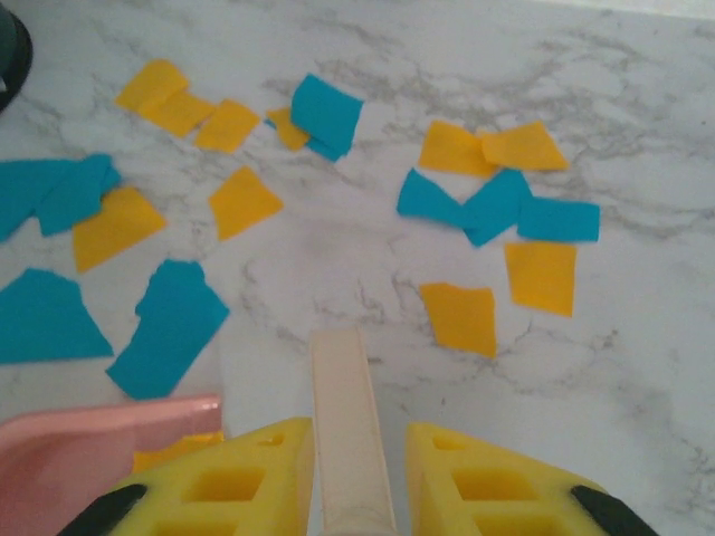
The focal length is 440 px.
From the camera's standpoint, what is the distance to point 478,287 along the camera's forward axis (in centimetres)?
29.4

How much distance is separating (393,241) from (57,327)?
22.8cm

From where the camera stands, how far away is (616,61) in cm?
39.5

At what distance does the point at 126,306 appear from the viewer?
0.942 feet

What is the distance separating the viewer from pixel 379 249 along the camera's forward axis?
30.7 cm

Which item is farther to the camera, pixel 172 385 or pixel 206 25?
pixel 206 25

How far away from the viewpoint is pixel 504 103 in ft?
1.218

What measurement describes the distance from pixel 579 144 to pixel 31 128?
0.446 meters

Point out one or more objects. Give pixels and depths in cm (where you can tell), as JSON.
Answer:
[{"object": "pink dustpan", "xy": [91, 447], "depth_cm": 24.6}, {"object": "cream brush handle", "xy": [350, 413]}]

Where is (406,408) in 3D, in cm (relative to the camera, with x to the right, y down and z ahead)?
(2.9, 8.0, 25.8)

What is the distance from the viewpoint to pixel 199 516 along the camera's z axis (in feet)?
0.189

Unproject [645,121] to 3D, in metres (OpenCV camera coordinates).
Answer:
(0.240, -0.126, 0.363)

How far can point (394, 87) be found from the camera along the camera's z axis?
38.0 centimetres

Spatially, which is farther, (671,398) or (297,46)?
(297,46)

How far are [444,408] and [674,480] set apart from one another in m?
0.130

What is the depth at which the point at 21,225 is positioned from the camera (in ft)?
1.036

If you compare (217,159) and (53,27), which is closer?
(217,159)

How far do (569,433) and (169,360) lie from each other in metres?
0.243
